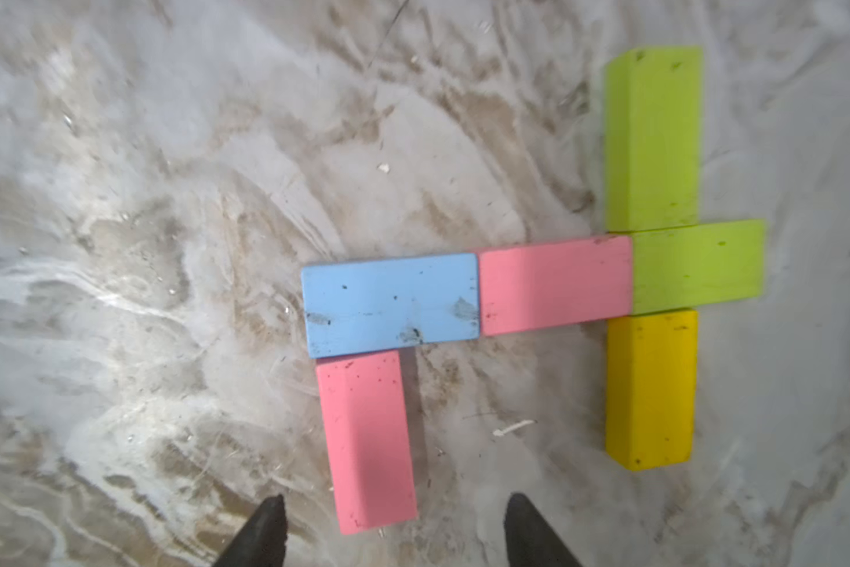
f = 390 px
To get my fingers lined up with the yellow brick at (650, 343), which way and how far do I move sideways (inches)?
Right: 3.9 inches.
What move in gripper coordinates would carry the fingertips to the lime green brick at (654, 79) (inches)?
Right: 3.6 inches, up: 3.5 inches, forward: 3.7 inches.
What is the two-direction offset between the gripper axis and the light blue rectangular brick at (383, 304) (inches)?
Left: 0.2 inches, up: 1.0 inches.
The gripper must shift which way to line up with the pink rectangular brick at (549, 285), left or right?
Right.
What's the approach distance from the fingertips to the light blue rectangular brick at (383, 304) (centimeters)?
5.5 centimeters.
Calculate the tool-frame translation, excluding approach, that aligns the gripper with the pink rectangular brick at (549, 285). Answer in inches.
Right: 2.2 inches, up: 1.1 inches.
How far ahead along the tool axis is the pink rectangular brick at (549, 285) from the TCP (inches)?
2.6 inches.
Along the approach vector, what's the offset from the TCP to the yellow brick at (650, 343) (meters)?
0.068 meters.
